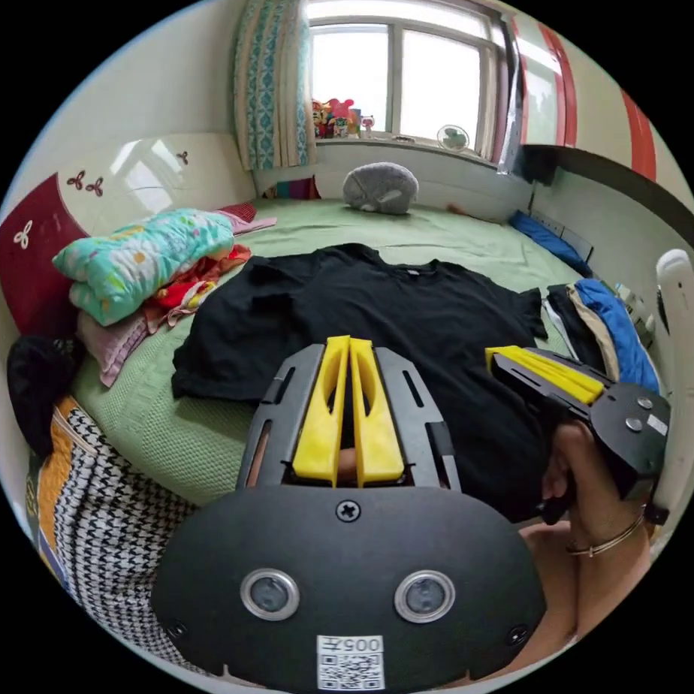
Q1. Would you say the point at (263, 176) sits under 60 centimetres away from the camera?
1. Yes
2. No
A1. 2

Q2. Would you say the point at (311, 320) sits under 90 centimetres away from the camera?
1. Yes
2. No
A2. 1

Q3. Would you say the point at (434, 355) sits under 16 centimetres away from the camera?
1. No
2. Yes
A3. 1

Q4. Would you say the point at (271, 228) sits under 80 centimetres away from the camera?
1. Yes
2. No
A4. 2

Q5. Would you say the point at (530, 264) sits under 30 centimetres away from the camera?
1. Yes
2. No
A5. 2

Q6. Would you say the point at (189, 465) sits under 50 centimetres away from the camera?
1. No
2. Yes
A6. 2

